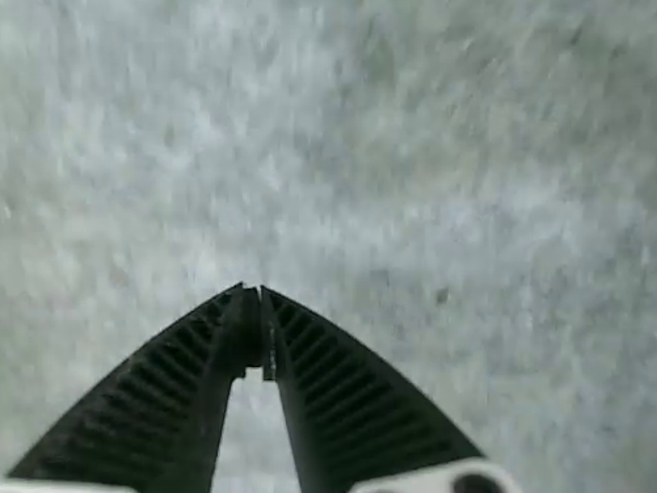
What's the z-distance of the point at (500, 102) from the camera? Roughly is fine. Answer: 0.13 m or so.
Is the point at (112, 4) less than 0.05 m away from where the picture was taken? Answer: nope
